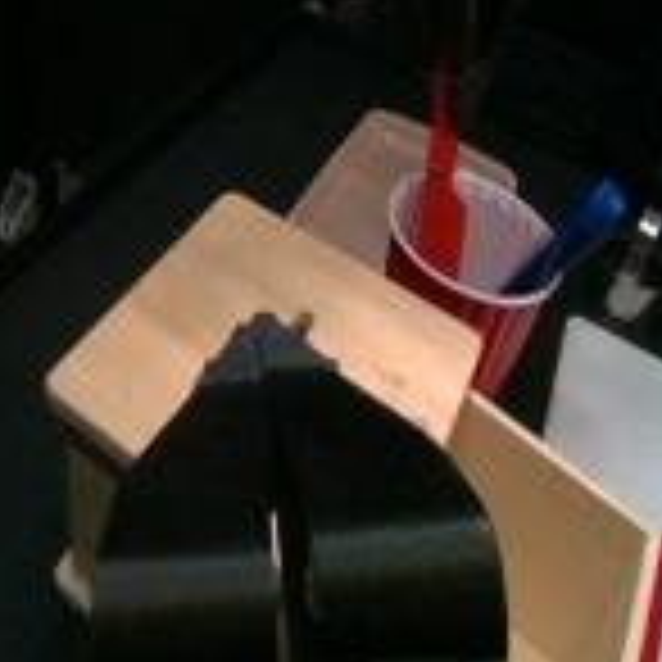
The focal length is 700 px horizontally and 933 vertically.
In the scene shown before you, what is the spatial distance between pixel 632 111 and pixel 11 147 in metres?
0.572

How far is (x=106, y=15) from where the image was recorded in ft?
1.547

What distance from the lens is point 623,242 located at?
1.792 feet

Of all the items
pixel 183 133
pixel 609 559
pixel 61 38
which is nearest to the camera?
pixel 609 559

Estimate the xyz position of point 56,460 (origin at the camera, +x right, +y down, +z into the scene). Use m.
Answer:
(-0.157, 0.056, 0.389)

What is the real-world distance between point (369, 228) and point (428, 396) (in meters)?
0.255

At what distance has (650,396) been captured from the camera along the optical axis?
0.503 metres

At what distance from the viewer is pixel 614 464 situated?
0.459 meters

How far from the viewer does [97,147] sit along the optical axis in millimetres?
516

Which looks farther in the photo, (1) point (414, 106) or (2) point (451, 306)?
(1) point (414, 106)

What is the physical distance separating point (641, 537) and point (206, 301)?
20.3cm

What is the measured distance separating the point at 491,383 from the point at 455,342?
0.083 m

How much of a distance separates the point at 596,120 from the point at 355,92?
23.3 centimetres

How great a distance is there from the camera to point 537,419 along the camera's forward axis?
473 mm

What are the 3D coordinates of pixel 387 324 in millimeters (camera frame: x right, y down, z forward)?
(27, -3, 348)

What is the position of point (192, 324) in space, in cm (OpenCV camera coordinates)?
(-6.4, -0.2, 31.8)

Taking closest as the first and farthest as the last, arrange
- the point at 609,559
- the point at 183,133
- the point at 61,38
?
1. the point at 609,559
2. the point at 61,38
3. the point at 183,133

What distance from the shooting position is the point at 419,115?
69.7 cm

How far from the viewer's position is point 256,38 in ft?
2.223

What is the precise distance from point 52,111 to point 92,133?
4.6cm

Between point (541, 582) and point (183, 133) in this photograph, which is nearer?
point (541, 582)

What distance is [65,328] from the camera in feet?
1.461

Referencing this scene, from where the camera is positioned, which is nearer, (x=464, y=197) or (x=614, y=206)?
(x=614, y=206)
